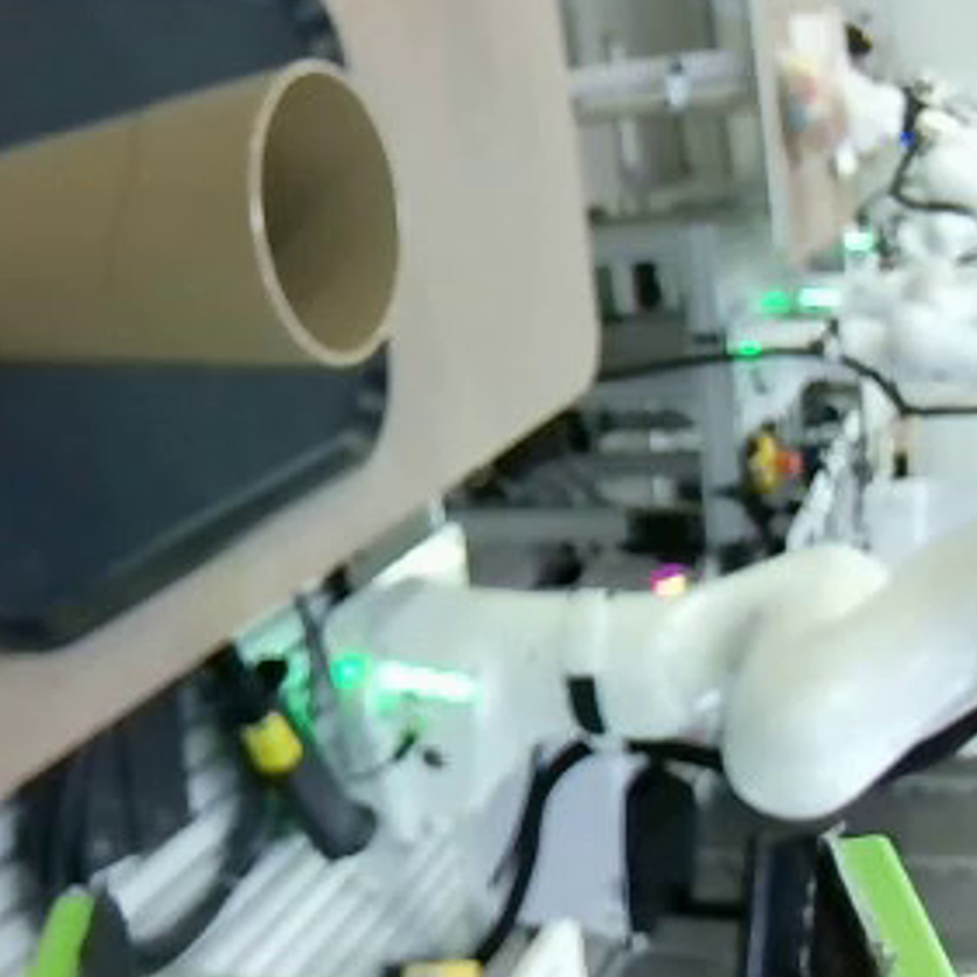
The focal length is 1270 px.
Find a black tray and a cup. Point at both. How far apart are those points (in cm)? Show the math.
Black tray: at (74, 488), depth ≈ 48.7 cm
Cup: at (206, 227), depth ≈ 32.3 cm
Difference across the image ≈ 10.5 cm
Depth difference = 48.7 - 32.3 = 16.4 cm
Distance = √(difference across the image² + depth difference²) = √(10.5² + 16.4²) = 19.5 cm
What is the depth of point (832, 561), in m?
0.845
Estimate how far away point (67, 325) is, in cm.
36.8
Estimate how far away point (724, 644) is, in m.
0.871
